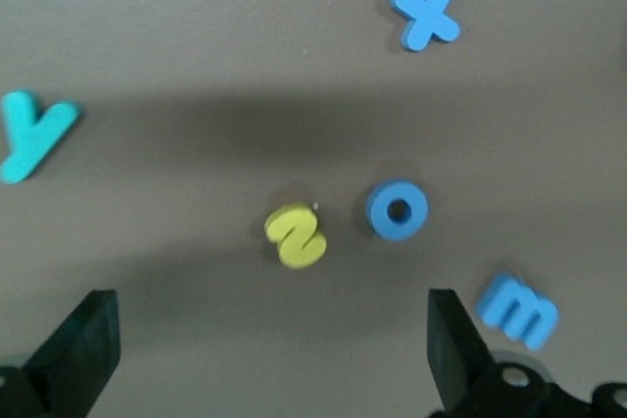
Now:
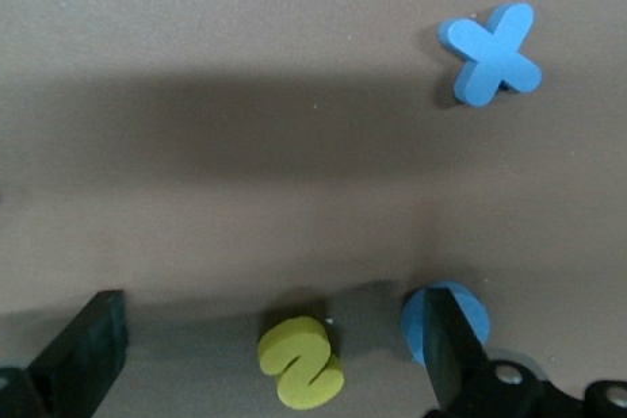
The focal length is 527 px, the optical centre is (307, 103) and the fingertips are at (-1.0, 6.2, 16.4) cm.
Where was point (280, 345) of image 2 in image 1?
[282, 219]
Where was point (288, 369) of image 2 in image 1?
[287, 236]
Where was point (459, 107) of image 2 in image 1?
[405, 52]
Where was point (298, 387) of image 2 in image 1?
[294, 251]
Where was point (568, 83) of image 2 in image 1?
[479, 36]
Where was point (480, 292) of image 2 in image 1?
[421, 185]
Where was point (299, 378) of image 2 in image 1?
[295, 243]
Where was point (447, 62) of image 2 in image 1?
[396, 21]
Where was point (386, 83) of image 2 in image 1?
[355, 35]
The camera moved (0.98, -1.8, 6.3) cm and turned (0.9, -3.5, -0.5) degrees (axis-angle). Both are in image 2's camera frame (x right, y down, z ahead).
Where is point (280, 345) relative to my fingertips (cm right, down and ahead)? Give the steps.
Match in image 1: (282, 219)
Lens distortion: small
Corrected for the turn = (282, 219) rotated by (-0.9, 3.5, 0.5) degrees = (313, 227)
Parallax in y = 227 - 345 = -118 px
Pixels from centre = 227 - 103 = 124 px
Depth = (focal length × move down - pixels from centre × move ahead) / parallax = (527 × (-1.8) - 124 × 6.3) / (-118) = (-948.6 - 781.2) / (-118) = -1729.8 / (-118) = 14.7 cm
Right of the camera = (x - centre x) × depth / focal length = (280 - 307) × 14.7 / 527 = -0.8 cm
Down from the camera = (y - centre y) × depth / focal length = (345 - 103) × 14.7 / 527 = 6.8 cm
From the fingertips = (right, down, depth) - fingertips = (-0.8, 6.8, 14.7) - (-1.0, 6.2, 16.4) = (0.2, 0.6, -1.7) cm
Between the fingers? yes
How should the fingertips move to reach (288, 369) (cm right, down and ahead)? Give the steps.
Match in image 1: (287, 236)
Lens distortion: small
Corrected for the turn = (287, 236) rotated by (-0.9, 3.5, 0.5) degrees = (318, 245)
Parallax in y = 245 - 369 = -124 px
Pixels from centre = 245 - 103 = 142 px
Depth = (focal length × move down - pixels from centre × move ahead) / parallax = (527 × (-1.8) - 142 × 6.3) / (-124) = (-948.6 - 894.6) / (-124) = -1843.2 / (-124) = 14.9 cm
Right of the camera = (x - centre x) × depth / focal length = (288 - 307) × 14.9 / 527 = -0.5 cm
Down from the camera = (y - centre y) × depth / focal length = (369 - 103) × 14.9 / 527 = 7.5 cm
From the fingertips = (right, down, depth) - fingertips = (-0.5, 7.5, 14.9) - (-1.0, 6.2, 16.4) = (0.5, 1.3, -1.5) cm
Between the fingers? maybe
